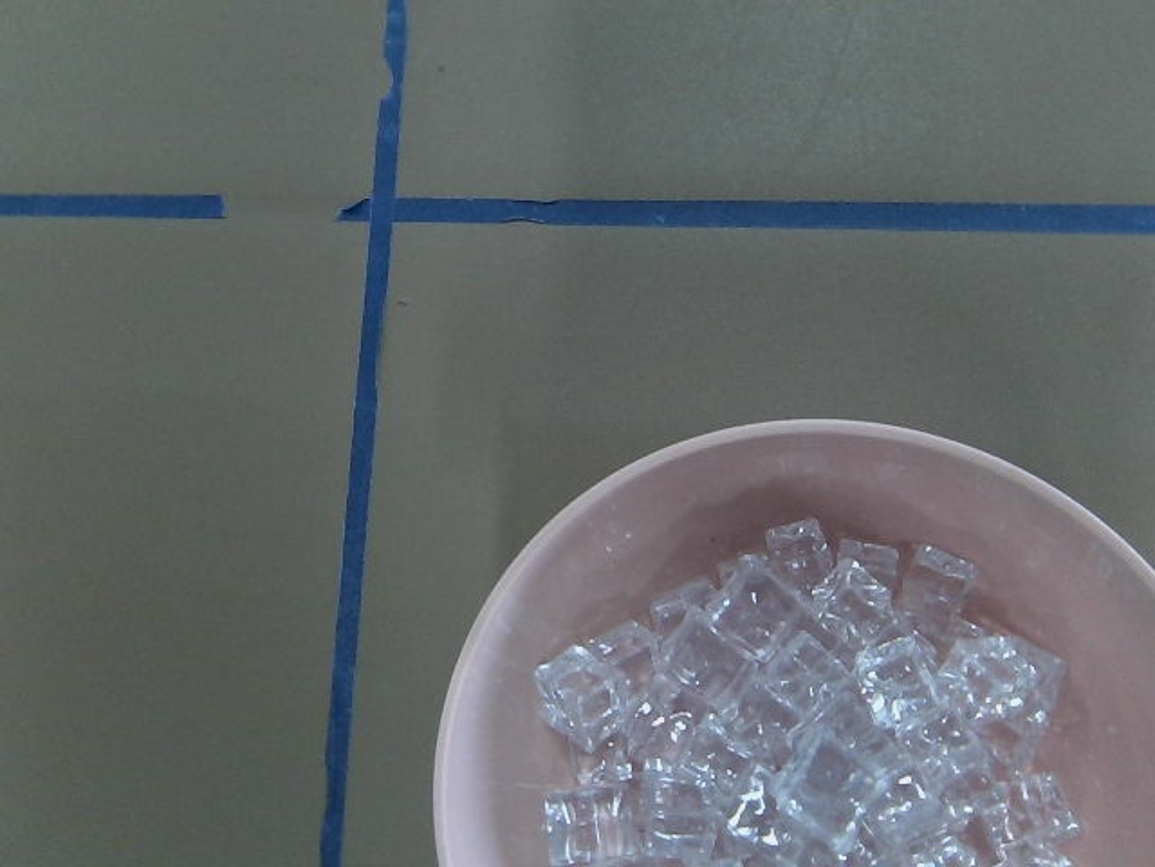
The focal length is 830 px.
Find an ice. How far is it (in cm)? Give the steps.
Location: (587, 820)
Endpoints: (545, 831), (633, 819)
Apparent size = √((633 - 545)² + (831 - 819)²) = 89 px
Actual size ≈ 2.9 cm
Distance = focal length · actual size / apparent size = 830 · 2.9 / 89 = 27.0 cm
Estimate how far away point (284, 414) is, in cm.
34.9
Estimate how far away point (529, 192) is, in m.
0.334
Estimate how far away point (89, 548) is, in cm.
36.3
